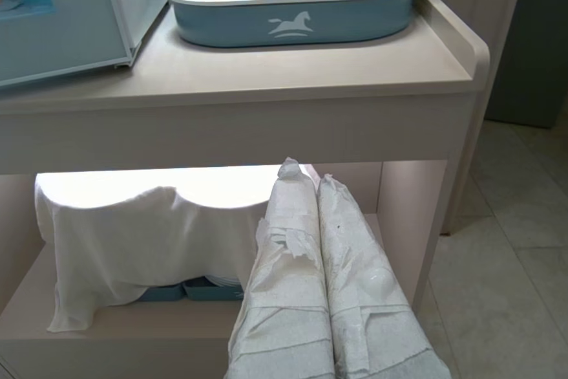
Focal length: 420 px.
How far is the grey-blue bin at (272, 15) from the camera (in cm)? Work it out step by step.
True size: about 31.4 cm
Edges: (175, 15), (411, 15)
Size in pixels = 411 - 175 = 236 px
Depth = focal length * true size / size in pixels = 420 * 31.4 / 236 = 55.9 cm
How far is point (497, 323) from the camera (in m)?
1.229
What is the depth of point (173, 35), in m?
0.592
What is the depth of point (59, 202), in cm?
73.6
